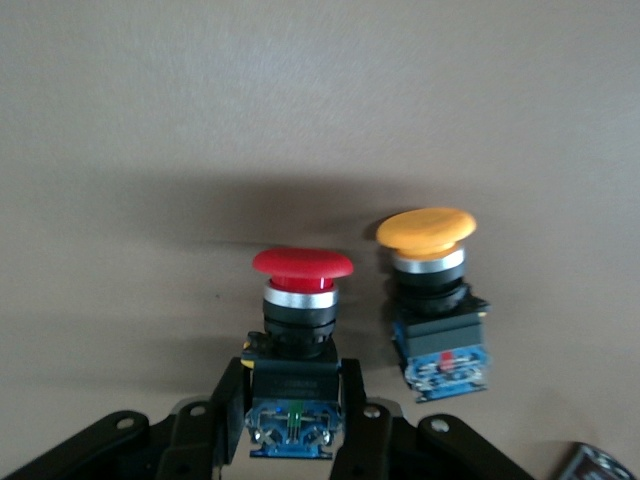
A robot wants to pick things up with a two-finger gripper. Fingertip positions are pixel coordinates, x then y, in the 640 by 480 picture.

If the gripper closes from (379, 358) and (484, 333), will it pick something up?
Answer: Yes

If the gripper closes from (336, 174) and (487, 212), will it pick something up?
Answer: No

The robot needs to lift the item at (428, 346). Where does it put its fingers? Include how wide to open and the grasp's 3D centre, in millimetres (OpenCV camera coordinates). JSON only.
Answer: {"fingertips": [[365, 309], [493, 282]], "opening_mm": 61, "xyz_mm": [49, 25, 178]}

